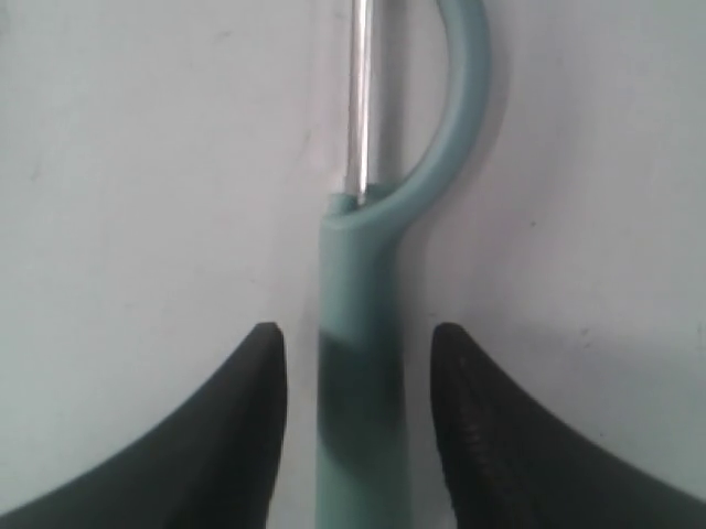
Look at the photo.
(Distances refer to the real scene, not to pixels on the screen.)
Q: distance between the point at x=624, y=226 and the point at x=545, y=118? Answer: Roughly 3.0cm in a straight line.
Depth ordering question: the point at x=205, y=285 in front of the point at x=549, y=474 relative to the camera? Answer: No
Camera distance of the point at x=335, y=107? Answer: It's about 11.9cm away.
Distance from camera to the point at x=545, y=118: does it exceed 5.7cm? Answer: Yes
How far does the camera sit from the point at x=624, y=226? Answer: Depth: 12.2cm.
